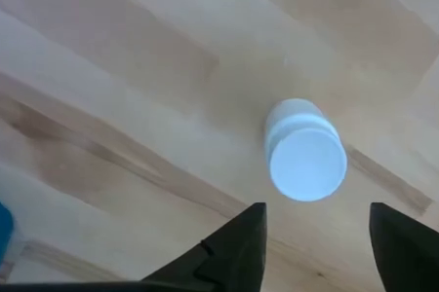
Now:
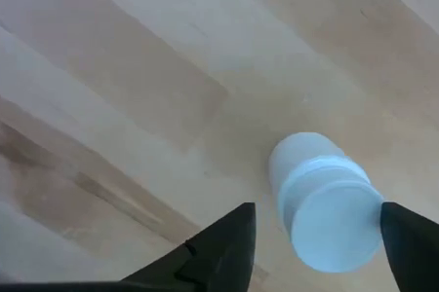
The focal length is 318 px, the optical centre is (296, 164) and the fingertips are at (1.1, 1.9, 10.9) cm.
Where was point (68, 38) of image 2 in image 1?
[69, 19]
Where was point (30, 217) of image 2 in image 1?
[53, 186]
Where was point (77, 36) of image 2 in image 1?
[77, 17]
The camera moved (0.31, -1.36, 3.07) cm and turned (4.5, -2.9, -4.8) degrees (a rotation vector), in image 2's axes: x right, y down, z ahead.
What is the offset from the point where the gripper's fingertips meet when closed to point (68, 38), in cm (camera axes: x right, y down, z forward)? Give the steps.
In image 1: (69, 19)
Lens distortion: small
Without the rotation = (69, 19) rotated by (-4.5, 2.9, 4.8) degrees = (110, 36)
Parallax in x = 110 − 68 = 42 px
Pixels from centre = 110 − 296 = -186 px
Depth = (focal length × move right − pixels from centre × move ahead) / parallax = (318 × 0.31 − (-186) × 3.07) / 42 = (98.58 − (-571.02)) / 42 = 669.6 / 42 = 15.9 cm
Right of the camera ≈ -11.5 cm
Down from the camera ≈ -6.5 cm
From the fingertips = (right, down, depth) − fingertips = (-11.5, -6.5, 15.9) − (1.1, 1.9, 10.9) = (-12.6, -8.4, 5.0) cm
Between the fingers? no
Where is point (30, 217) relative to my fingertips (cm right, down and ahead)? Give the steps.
In image 1: (53, 186)
Lens distortion: small
Without the rotation = (53, 186) rotated by (-4.5, 2.9, 4.8) degrees = (74, 191)
Parallax in x = 74 − 30 = 44 px
Pixels from centre = 74 − 296 = -222 px
Depth = (focal length × move right − pixels from centre × move ahead) / parallax = (318 × 0.31 − (-222) × 3.07) / 44 = (98.58 − (-681.54)) / 44 = 780.12 / 44 = 17.7 cm
Right of the camera ≈ -15.0 cm
Down from the camera ≈ 3.0 cm
From the fingertips = (right, down, depth) − fingertips = (-15.0, 3.0, 17.7) − (1.1, 1.9, 10.9) = (-16.1, 1.1, 6.8) cm
Between the fingers? no
